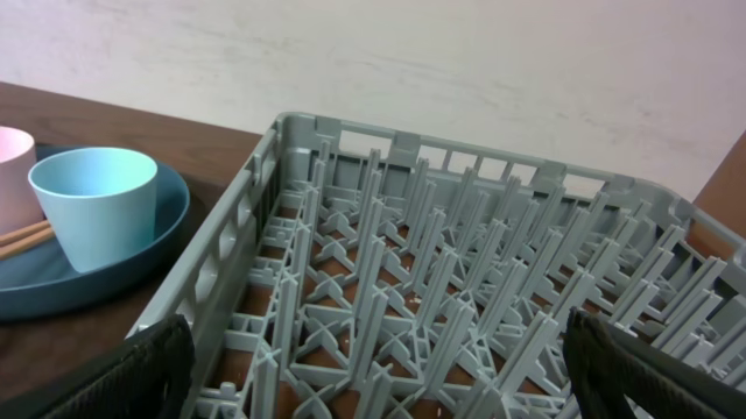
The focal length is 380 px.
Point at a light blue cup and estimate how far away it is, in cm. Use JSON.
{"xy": [91, 182], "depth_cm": 29.2}
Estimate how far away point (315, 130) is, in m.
0.44
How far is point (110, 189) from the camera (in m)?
0.30
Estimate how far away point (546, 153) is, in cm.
59.7
